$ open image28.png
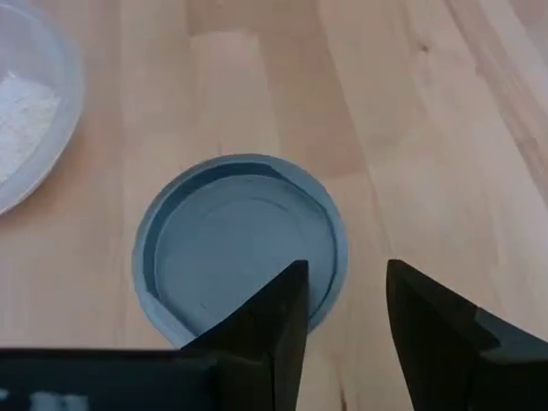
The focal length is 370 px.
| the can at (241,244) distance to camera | 12.0 cm. |
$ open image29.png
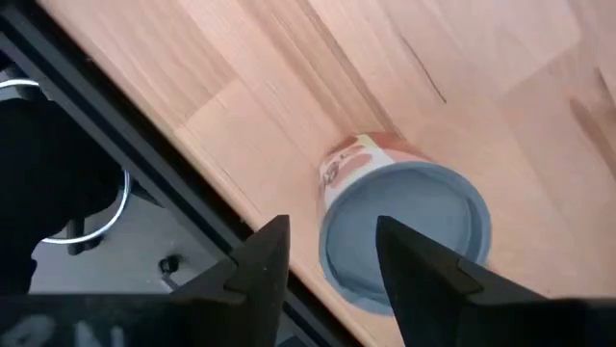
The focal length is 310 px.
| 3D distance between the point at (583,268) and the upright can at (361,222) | 16.8 cm. |
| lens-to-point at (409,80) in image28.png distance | 23.7 cm. |
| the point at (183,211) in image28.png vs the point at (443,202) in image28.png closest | The point at (183,211) in image28.png. |
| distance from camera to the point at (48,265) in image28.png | 20.8 cm. |
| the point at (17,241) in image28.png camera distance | 21.6 cm. |
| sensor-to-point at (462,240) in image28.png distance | 19.0 cm. |
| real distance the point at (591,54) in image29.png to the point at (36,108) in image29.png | 28.3 cm. |
